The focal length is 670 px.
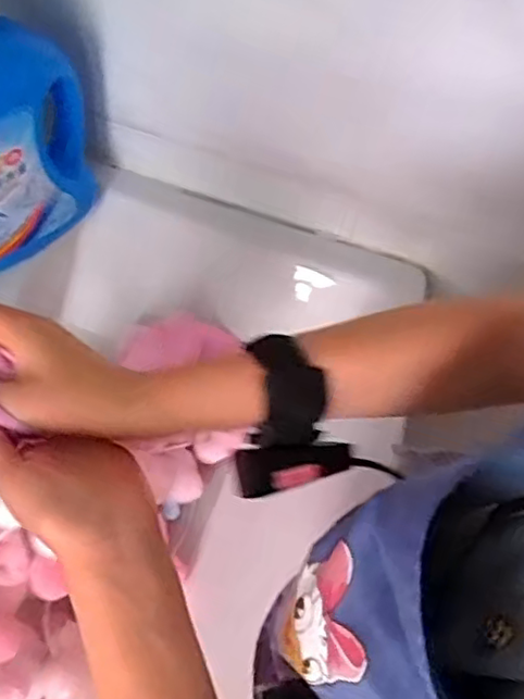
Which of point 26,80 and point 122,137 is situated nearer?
point 26,80

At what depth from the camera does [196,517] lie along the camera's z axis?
611mm

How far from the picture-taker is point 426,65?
1.732 ft

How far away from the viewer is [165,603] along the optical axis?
30.5cm

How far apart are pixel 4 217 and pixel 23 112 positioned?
9.9 cm

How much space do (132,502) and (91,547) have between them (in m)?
0.035

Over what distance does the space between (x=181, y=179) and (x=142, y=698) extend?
0.538 meters

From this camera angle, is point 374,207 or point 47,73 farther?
point 374,207

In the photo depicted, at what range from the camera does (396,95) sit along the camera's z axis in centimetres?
55.4

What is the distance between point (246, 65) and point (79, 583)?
0.454 metres

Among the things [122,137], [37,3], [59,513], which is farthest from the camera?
[122,137]

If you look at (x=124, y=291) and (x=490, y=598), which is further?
(x=124, y=291)

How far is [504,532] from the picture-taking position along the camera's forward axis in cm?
26.0

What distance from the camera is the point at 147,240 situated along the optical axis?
71.5 centimetres

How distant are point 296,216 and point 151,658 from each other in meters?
0.494

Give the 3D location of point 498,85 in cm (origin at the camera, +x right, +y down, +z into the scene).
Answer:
(16.7, -19.3, 52.8)

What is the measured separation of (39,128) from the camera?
56.7 cm

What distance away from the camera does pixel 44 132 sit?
576 millimetres

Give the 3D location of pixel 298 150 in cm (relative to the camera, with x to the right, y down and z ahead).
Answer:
(2.7, -17.9, 62.0)

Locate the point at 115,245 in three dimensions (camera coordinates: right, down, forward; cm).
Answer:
(-16.7, -11.6, 72.9)

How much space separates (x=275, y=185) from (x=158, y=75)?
0.151 m

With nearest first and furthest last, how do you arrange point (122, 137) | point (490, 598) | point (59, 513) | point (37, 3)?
point (490, 598), point (59, 513), point (37, 3), point (122, 137)

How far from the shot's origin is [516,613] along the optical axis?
0.745 feet
